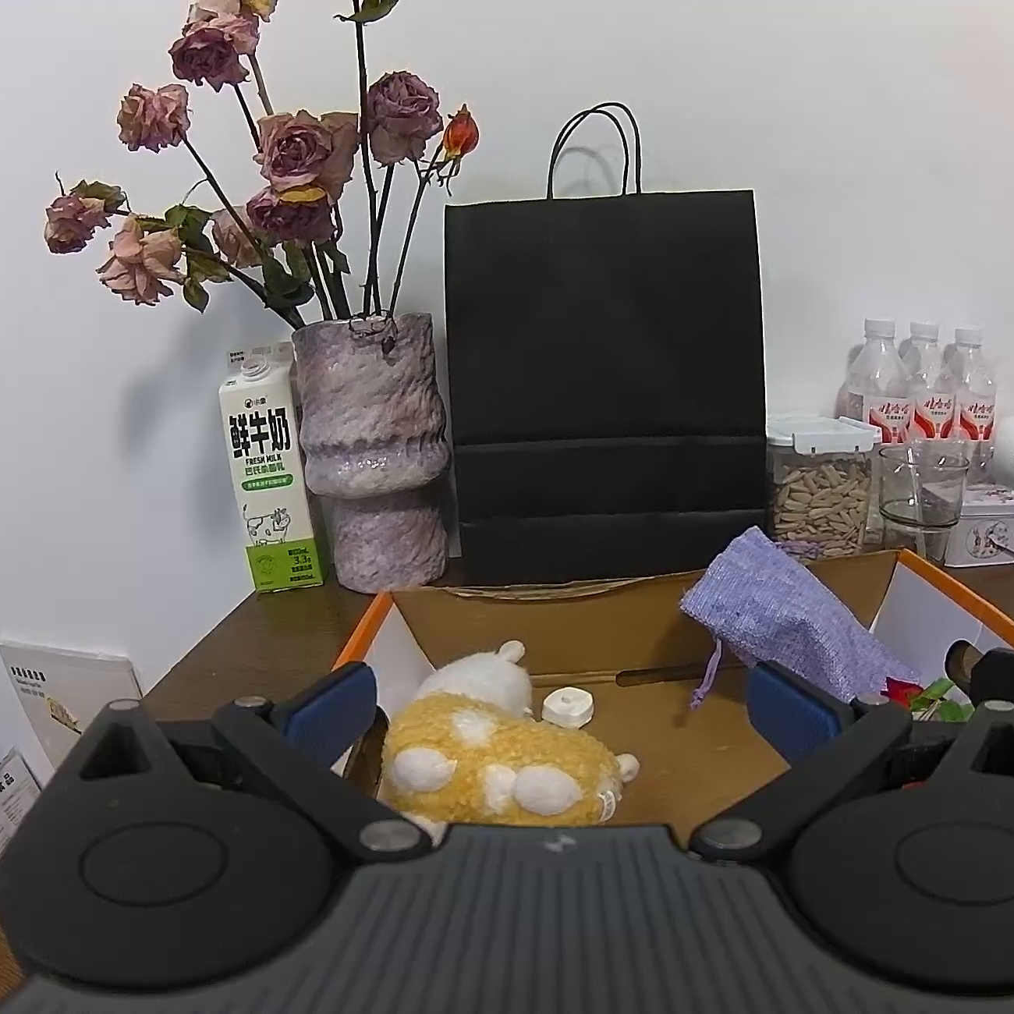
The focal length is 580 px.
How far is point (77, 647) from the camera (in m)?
0.683
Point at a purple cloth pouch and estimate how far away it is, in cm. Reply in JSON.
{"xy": [785, 625], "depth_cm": 27.3}
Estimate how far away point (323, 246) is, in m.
0.379
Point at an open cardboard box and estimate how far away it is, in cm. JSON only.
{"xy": [558, 625], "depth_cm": 34.2}
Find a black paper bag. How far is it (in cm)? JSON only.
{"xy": [601, 374], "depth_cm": 44.9}
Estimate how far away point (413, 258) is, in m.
0.518
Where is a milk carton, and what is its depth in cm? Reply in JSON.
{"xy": [270, 483], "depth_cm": 49.1}
